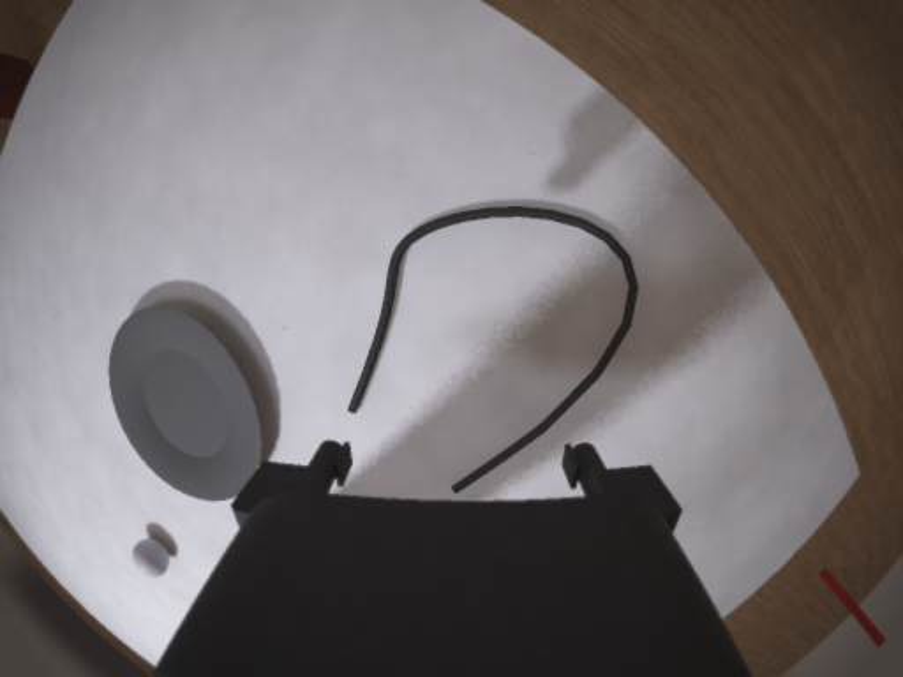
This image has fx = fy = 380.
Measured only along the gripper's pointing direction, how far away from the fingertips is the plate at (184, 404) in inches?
3.8 inches
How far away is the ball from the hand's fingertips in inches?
14.6 inches
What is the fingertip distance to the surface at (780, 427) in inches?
11.5 inches
